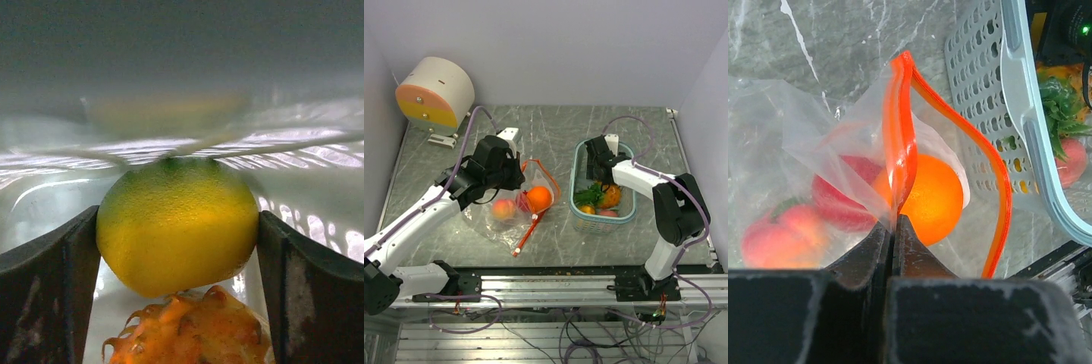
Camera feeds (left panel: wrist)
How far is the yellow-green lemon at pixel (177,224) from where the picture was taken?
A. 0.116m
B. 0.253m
A. 0.116m

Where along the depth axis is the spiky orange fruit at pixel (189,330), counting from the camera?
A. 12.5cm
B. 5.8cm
A. 12.5cm

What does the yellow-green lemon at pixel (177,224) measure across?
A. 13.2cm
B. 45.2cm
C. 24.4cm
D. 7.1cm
D. 7.1cm

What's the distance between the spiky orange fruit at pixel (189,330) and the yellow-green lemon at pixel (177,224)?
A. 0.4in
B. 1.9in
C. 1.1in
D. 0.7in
B. 1.9in

